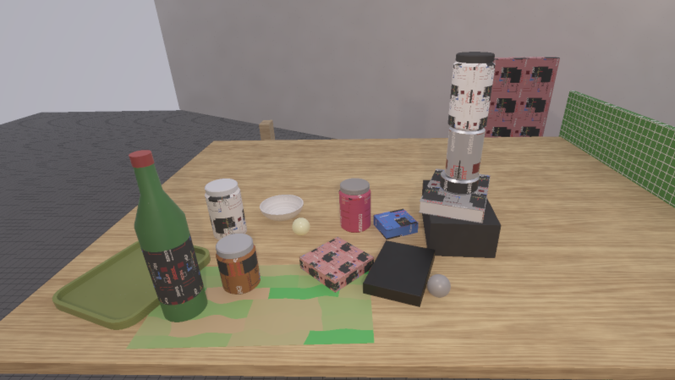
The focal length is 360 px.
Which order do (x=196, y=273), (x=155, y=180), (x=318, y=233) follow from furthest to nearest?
1. (x=318, y=233)
2. (x=196, y=273)
3. (x=155, y=180)

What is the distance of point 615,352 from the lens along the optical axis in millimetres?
543

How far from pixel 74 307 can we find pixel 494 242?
81.8cm

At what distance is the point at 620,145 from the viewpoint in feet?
3.724

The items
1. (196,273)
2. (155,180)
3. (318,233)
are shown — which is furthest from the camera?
(318,233)

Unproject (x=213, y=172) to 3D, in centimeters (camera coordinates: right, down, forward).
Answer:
(-42.8, -6.1, 128.4)

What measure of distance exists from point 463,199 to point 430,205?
0.245 ft

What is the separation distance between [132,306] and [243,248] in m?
0.235

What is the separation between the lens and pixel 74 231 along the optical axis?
231.4 centimetres

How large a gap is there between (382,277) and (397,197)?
0.397 metres

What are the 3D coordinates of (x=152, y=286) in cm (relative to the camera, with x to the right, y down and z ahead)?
(-36.7, 19.3, 73.9)

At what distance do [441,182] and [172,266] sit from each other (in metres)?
0.571

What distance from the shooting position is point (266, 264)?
2.595ft

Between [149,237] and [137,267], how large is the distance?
0.281 m

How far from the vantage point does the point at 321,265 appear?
73.1 cm

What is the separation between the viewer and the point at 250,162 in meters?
1.360

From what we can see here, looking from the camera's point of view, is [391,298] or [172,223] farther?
[391,298]

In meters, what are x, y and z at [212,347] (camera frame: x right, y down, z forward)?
(-0.202, 0.256, 0.596)

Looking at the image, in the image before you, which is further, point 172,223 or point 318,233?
point 318,233

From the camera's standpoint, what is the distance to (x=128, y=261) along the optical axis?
0.819 m

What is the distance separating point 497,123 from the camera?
2.059 metres

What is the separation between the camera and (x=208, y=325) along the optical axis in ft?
2.099
